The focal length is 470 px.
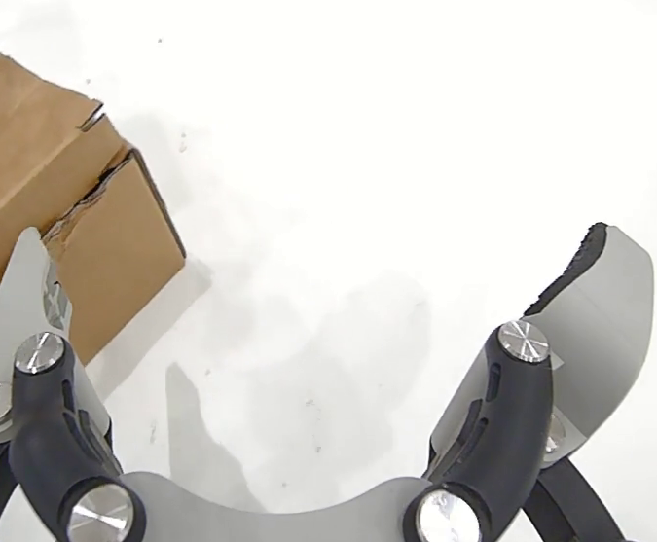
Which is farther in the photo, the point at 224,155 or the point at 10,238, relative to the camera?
the point at 224,155

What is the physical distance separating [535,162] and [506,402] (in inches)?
7.71

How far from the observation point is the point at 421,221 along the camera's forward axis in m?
0.228

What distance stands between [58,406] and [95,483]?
0.016 m

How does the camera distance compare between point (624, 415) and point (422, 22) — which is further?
point (422, 22)

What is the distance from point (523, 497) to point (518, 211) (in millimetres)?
181

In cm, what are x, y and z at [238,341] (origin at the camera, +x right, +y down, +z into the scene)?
(-4.2, 3.1, 20.2)

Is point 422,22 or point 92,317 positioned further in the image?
point 422,22

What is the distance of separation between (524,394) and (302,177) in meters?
0.175

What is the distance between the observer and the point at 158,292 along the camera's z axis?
207 millimetres

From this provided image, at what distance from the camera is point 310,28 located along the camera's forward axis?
0.923 ft

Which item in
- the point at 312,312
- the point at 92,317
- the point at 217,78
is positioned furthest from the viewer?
the point at 217,78

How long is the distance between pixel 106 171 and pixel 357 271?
0.115m

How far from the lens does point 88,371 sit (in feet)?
0.638

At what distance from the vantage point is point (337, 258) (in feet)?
0.718

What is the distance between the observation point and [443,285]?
0.215 meters

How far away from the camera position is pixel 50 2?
0.291 metres

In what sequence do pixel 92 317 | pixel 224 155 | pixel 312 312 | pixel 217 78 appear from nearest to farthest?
pixel 92 317 < pixel 312 312 < pixel 224 155 < pixel 217 78

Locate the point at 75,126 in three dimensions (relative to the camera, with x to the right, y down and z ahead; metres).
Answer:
(-0.077, -0.041, 0.129)

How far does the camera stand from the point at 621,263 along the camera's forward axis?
0.093m

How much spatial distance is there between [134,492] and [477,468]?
0.048 metres

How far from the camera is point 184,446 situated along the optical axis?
0.185 meters

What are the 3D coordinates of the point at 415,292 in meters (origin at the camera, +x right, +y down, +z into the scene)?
(0.034, 0.011, 0.213)
